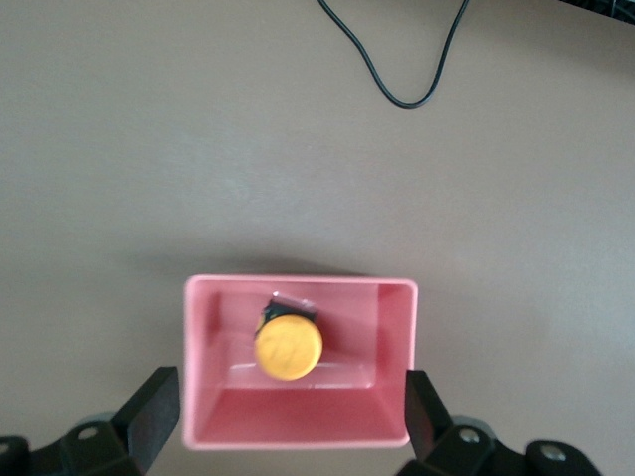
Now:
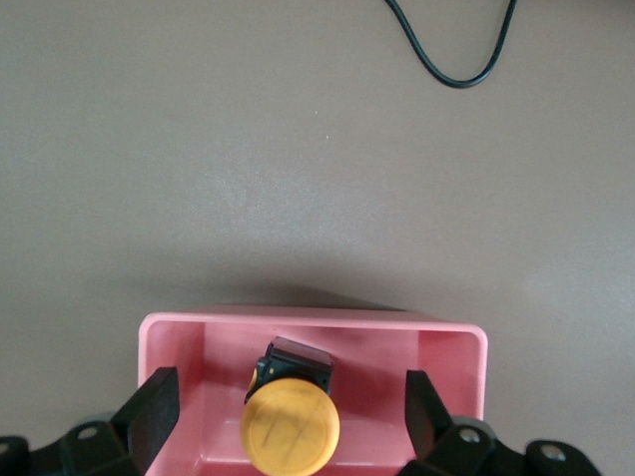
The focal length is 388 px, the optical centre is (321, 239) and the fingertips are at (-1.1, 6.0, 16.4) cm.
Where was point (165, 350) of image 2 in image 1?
[201, 302]
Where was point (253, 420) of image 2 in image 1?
[263, 343]
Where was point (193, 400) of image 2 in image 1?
[214, 344]
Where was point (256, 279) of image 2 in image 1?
[257, 254]
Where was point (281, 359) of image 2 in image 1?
[280, 306]
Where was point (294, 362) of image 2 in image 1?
[289, 308]
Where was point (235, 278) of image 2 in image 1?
[241, 253]
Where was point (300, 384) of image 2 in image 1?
[295, 318]
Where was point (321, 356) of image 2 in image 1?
[308, 306]
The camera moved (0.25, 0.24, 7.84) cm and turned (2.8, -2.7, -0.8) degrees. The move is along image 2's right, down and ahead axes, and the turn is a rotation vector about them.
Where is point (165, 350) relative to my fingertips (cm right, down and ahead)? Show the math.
Same point in image 1: (201, 302)
Lens distortion: small
With the camera's turn undone = (201, 302) rotated by (-2.8, 2.7, 0.8) degrees = (219, 319)
Parallax in x = 219 - 165 = 54 px
Pixels from centre = 219 - 321 = -102 px
Depth = (focal length * move right - pixels from centre * move ahead) / parallax = (388 * 0.25 - (-102) * 7.84) / 54 = (97 - (-799.68)) / 54 = 896.68 / 54 = 16.6 cm
Right of the camera = (x - centre x) * depth / focal length = (165 - 321) * 16.6 / 388 = -6.7 cm
Down from the camera = (y - centre y) * depth / focal length = (350 - 239) * 16.6 / 388 = 4.7 cm
From the fingertips = (right, down, depth) - fingertips = (-6.7, 4.7, 16.6) - (-1.1, 6.0, 16.4) = (-5.6, -1.3, 0.2) cm
Between the fingers? no
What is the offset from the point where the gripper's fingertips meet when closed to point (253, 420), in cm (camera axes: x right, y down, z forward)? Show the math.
Same point in image 1: (263, 343)
Lens distortion: small
With the camera's turn undone = (263, 343) rotated by (-2.8, 2.7, 0.8) degrees = (279, 362)
Parallax in y = 362 - 420 = -58 px
Pixels from centre = 362 - 239 = 123 px
Depth = (focal length * move down - pixels from centre * move ahead) / parallax = (388 * 0.24 - 123 * 7.84) / (-58) = (93.12 - 964.32) / (-58) = -871.2 / (-58) = 15.0 cm
Right of the camera = (x - centre x) * depth / focal length = (253 - 321) * 15.0 / 388 = -2.6 cm
Down from the camera = (y - centre y) * depth / focal length = (420 - 239) * 15.0 / 388 = 7.0 cm
From the fingertips = (right, down, depth) - fingertips = (-2.6, 7.0, 15.0) - (-1.1, 6.0, 16.4) = (-1.5, 1.0, -1.4) cm
Between the fingers? yes
